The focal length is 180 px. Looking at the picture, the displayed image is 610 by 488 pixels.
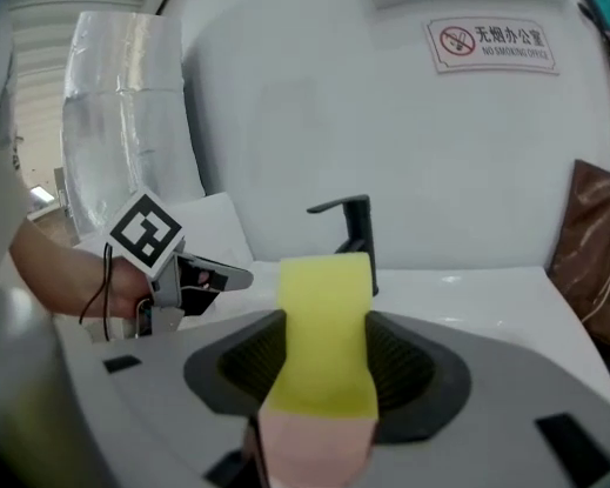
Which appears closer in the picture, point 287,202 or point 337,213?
point 337,213

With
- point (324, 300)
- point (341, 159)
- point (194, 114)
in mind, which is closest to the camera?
point (324, 300)

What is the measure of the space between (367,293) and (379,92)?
1.146ft

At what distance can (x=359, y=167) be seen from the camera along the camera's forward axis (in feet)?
1.06

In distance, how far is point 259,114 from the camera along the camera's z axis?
38.9cm

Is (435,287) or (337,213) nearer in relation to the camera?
(435,287)

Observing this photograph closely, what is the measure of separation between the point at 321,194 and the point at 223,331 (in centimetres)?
35.9

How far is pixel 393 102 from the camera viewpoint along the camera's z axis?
0.779 feet

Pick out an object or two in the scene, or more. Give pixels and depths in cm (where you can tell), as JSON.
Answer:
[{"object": "pink plate", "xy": [308, 455]}, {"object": "scrubber", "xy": [322, 319], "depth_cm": 11.1}]

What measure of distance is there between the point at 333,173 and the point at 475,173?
27.7 centimetres

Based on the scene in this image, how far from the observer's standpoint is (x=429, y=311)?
237mm

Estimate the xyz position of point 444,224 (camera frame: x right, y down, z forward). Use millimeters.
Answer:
(260, -32, 272)

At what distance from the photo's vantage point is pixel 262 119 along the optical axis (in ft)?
1.28

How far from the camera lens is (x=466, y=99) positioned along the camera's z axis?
0.17 meters

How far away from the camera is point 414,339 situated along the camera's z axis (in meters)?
0.06

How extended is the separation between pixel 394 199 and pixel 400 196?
12 millimetres

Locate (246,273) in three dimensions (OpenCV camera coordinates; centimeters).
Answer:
(-8.3, 4.2, 24.7)

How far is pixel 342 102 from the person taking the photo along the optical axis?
283 mm
